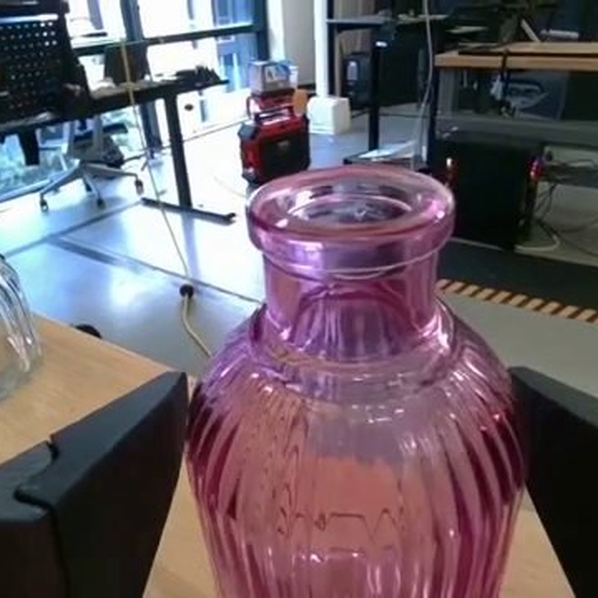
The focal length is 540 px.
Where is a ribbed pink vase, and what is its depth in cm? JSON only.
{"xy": [357, 455], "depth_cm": 8.1}
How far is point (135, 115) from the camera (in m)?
3.613
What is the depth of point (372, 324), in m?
0.082
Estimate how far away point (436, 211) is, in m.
0.078
